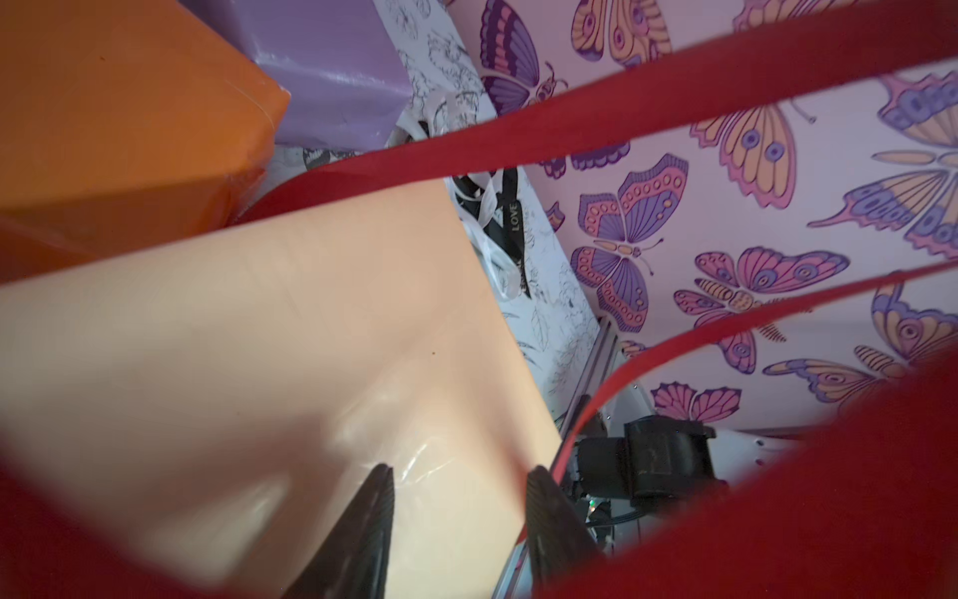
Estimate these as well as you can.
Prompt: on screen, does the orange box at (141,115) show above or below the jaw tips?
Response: Above

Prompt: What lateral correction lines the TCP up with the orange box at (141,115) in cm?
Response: Left: 13.9 cm

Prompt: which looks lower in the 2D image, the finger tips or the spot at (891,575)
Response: The spot at (891,575)

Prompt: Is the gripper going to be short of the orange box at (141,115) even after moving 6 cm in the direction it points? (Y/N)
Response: Y

